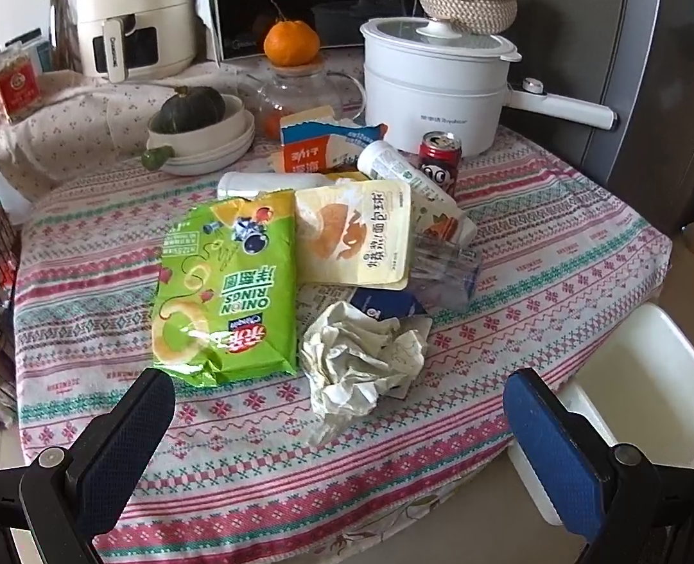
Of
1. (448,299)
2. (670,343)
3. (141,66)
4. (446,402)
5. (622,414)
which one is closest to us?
(446,402)

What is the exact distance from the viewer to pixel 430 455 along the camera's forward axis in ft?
0.899

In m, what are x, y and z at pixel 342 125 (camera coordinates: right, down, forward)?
(-0.005, -0.172, 0.411)

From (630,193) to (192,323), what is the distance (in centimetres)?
81.3

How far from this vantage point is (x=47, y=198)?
18.26 inches

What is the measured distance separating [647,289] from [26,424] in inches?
26.18

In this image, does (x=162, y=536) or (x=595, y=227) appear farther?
(x=595, y=227)

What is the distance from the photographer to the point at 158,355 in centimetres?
28.3

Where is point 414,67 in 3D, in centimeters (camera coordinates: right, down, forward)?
(8.6, -26.8, 43.7)

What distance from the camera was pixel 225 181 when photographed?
0.421 metres

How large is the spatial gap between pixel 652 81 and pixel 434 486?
0.677 m

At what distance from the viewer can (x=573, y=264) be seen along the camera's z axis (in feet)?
1.322

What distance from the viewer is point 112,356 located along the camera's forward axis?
30.6cm

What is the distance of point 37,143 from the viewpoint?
501mm

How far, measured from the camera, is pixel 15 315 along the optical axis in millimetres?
328

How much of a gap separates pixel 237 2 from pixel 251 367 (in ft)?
1.747

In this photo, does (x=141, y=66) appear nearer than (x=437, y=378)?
No

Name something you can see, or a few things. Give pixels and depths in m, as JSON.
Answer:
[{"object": "crumpled paper", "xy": [360, 359], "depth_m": 0.272}]
